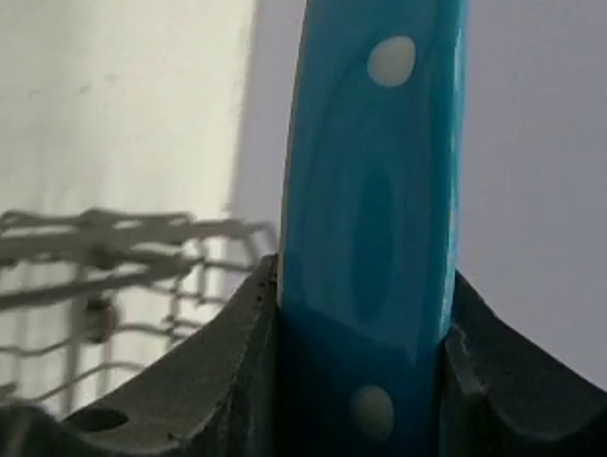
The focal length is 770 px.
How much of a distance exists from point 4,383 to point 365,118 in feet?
1.537

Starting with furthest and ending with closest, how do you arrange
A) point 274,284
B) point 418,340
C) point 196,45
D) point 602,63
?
point 196,45, point 602,63, point 274,284, point 418,340

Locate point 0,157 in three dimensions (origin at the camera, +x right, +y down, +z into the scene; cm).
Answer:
(-18.5, -4.5, 48.2)

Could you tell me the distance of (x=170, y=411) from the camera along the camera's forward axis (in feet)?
0.261

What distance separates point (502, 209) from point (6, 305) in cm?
36.8

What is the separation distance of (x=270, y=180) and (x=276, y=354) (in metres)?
0.600

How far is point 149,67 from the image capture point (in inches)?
23.25

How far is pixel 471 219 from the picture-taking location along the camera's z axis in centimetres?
62.2

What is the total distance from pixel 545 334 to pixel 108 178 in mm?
354

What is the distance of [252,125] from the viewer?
2.339ft

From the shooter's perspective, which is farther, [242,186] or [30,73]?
[242,186]

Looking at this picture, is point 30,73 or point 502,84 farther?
point 502,84

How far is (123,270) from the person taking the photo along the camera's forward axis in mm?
589

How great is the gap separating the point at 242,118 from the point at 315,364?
620 mm

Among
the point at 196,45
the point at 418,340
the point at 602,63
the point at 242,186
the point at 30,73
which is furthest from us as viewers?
the point at 242,186

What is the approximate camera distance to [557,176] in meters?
0.589

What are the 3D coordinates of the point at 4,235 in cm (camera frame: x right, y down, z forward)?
(-18.6, 0.3, 49.7)

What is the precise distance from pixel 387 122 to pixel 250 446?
0.146 ft

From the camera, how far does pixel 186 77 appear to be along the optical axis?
0.633 m

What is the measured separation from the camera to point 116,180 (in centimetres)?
58.0

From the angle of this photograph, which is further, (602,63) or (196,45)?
(196,45)

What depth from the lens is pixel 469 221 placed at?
62.3 cm

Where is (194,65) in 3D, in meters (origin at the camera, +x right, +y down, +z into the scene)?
(-0.091, -0.137, 0.641)
